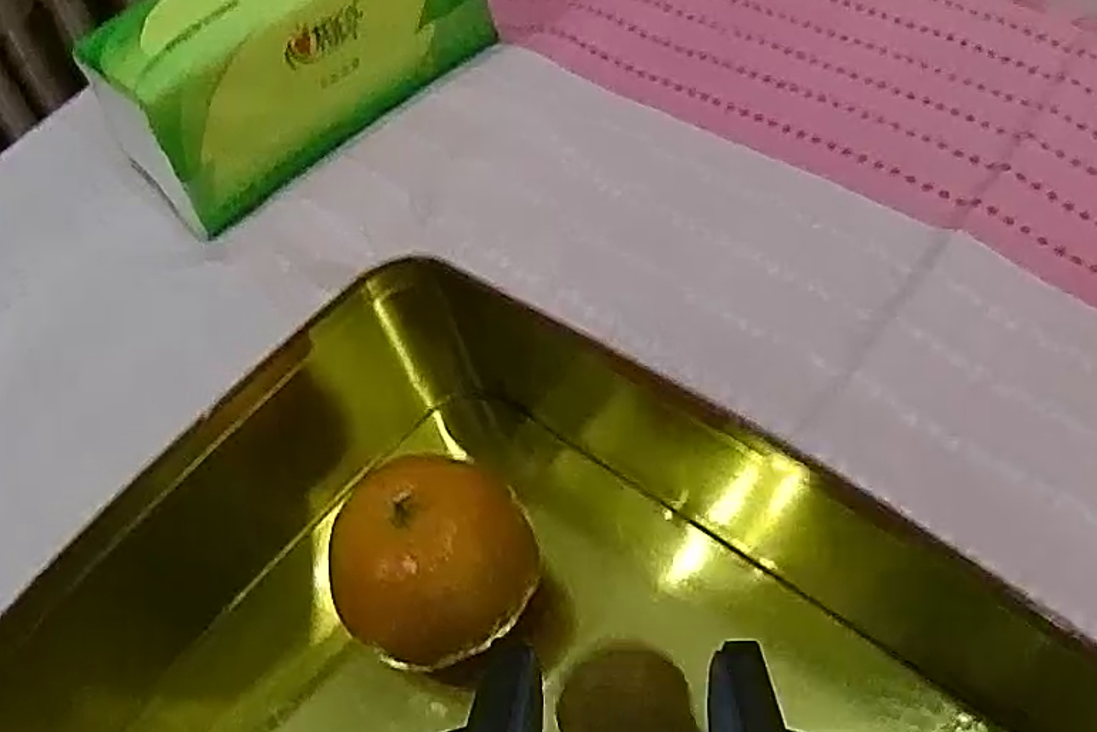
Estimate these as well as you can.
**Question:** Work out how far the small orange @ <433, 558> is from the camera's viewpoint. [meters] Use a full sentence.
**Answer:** The distance from the camera to the small orange @ <433, 558> is 0.155 meters.

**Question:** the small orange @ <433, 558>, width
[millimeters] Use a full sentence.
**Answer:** The small orange @ <433, 558> is roughly 39 millimeters across.

